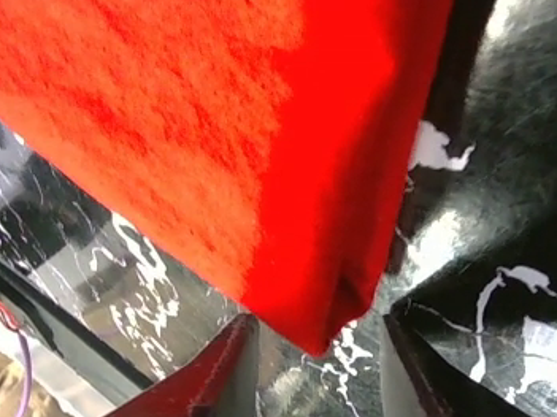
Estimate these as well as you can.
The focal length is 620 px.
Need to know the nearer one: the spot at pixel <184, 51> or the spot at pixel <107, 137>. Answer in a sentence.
Between the spot at pixel <184, 51> and the spot at pixel <107, 137>, the one closer to the camera is the spot at pixel <184, 51>.
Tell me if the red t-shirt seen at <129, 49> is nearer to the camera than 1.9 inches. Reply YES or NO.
NO
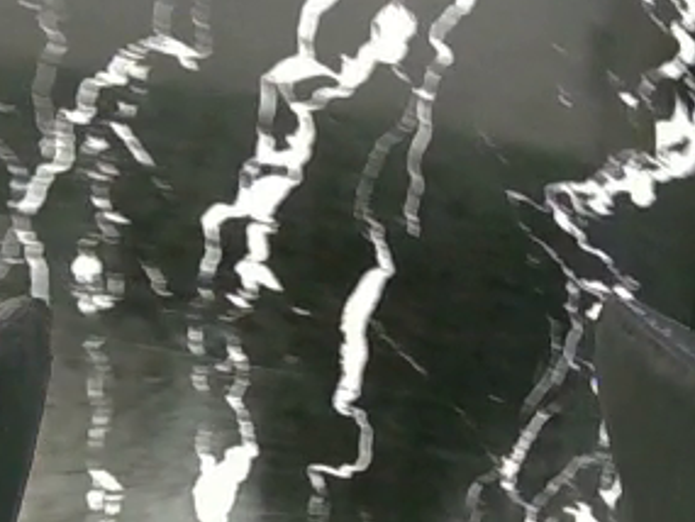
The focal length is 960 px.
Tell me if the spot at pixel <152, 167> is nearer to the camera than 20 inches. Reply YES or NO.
YES
